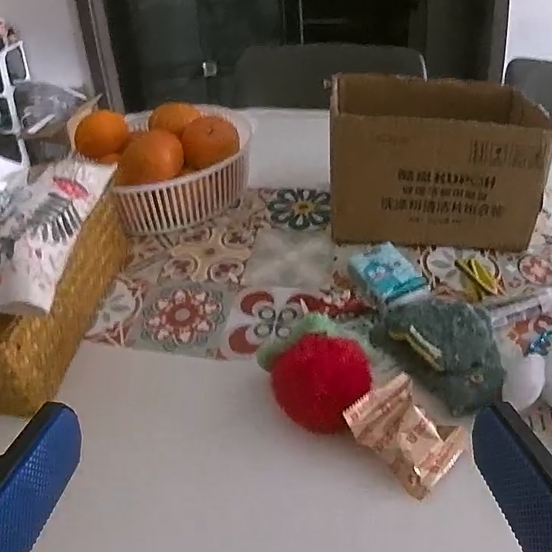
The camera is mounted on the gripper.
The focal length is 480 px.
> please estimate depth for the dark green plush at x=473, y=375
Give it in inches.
Around 14 in.
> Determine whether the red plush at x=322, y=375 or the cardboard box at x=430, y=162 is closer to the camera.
Going with the red plush.
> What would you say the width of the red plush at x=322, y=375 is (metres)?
roughly 0.06 m
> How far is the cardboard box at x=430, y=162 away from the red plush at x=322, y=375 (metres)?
Roughly 0.25 m in a straight line.
